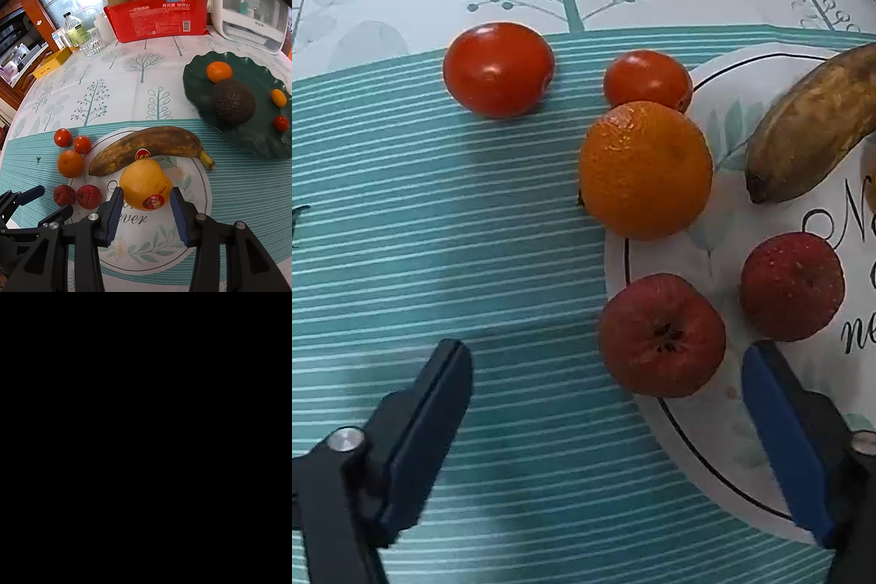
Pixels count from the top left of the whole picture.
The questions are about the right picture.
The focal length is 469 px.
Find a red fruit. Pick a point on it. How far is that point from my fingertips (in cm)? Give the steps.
Where the fingertips would meet: at (600, 349), depth ≈ 13.1 cm
Red fruit: at (661, 335), depth ≈ 11.3 cm
Ahead = object depth − fingertip depth = 11.3 − 13.1 = -1.8 cm
Right of the fingertips ≈ 1.5 cm
Down from the fingertips ≈ -0.8 cm
Distance = √(ahead² + right² + down²) = √((-1.8)² + 1.5² + (-0.8)²) = 2.5 cm
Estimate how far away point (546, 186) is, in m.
0.153
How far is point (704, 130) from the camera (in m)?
0.167
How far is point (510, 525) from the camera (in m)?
0.115
